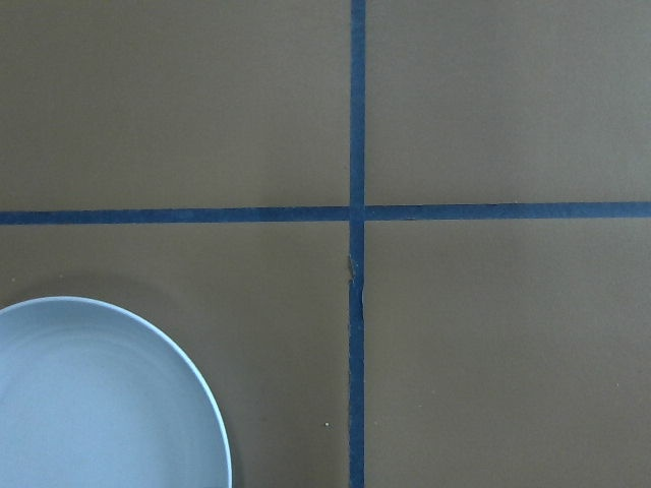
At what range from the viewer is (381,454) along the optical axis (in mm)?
316

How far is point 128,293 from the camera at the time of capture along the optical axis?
0.338 m

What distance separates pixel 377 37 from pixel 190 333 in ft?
0.808

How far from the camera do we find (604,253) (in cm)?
30.8

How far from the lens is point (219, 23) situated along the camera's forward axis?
13.35 inches

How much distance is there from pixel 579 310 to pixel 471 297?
2.74 inches

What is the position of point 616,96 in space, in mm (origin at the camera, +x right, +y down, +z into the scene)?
(193, -97, 312)

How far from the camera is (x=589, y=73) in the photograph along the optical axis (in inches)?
12.36

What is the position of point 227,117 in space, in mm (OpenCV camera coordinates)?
(-71, -89, 336)

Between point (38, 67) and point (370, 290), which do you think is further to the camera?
point (38, 67)

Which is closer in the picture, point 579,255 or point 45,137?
point 579,255

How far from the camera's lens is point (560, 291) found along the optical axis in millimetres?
310

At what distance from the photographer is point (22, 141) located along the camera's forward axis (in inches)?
13.77

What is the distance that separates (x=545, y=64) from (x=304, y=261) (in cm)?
21.1

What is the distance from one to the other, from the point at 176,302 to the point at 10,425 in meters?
0.148

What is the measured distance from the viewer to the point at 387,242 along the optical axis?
0.321 meters

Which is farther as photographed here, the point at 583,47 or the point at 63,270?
the point at 63,270

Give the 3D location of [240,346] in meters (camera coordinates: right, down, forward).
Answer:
(-0.060, 0.072, 0.328)

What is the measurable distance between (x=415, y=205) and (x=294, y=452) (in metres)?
0.188

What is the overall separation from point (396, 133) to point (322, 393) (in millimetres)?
186

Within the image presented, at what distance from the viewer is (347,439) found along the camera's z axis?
31.8cm
